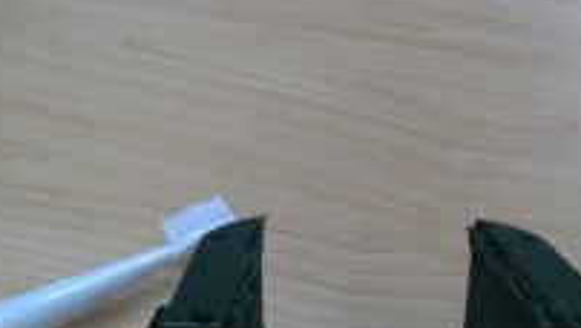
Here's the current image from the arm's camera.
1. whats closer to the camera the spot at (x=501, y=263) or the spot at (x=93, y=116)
The spot at (x=501, y=263)
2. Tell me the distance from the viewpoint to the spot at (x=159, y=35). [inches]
Roughly 12.6 inches
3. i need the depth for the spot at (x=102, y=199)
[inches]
Roughly 9.3 inches
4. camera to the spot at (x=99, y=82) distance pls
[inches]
Roughly 11.4 inches
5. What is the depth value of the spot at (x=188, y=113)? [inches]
Roughly 10.7 inches
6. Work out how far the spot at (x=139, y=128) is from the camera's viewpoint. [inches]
Roughly 10.5 inches
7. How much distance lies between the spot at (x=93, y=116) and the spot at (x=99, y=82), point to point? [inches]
Roughly 1.0 inches
